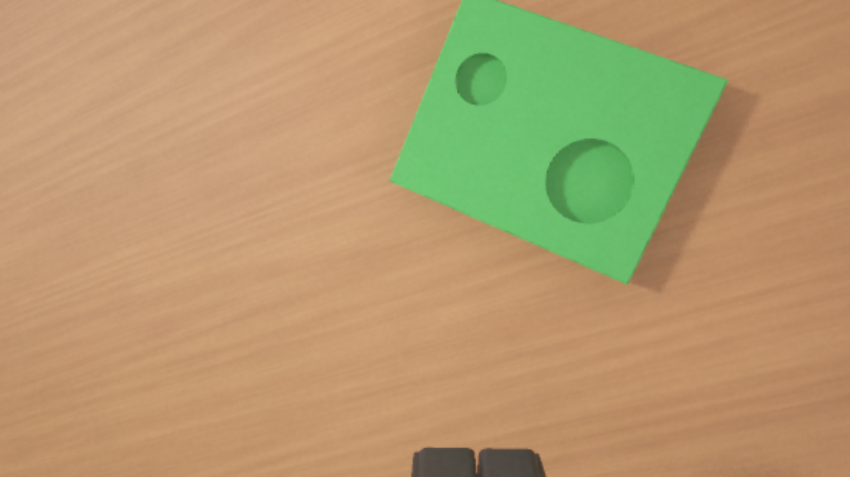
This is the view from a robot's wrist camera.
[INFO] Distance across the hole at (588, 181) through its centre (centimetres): 2.1
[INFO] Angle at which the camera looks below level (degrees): 76
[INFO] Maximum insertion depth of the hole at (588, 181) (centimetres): 0.5
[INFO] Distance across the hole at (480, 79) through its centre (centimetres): 1.3
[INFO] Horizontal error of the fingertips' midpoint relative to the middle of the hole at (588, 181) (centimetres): 6.4
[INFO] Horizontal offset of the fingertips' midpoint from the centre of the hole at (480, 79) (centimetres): 8.7
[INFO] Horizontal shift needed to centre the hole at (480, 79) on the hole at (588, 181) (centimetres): 3.8
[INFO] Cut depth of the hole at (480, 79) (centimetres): 0.4
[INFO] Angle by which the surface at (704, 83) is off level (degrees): 1
